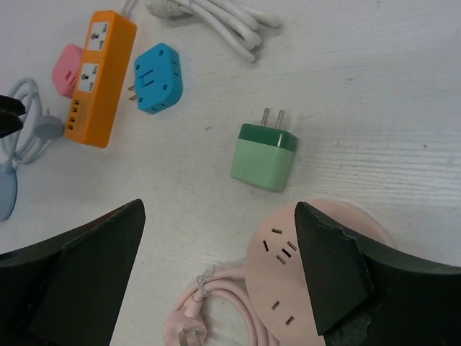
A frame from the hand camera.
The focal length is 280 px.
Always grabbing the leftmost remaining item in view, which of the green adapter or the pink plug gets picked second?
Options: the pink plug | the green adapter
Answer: the green adapter
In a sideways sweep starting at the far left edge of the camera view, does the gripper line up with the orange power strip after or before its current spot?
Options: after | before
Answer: before
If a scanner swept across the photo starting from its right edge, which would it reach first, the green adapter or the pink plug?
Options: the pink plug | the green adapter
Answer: the green adapter
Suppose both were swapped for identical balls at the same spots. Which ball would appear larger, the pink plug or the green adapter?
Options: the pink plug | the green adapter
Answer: the green adapter
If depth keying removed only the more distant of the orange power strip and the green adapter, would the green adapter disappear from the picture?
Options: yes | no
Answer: no
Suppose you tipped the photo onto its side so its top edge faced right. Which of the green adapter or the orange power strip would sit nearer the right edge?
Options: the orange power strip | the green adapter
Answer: the orange power strip
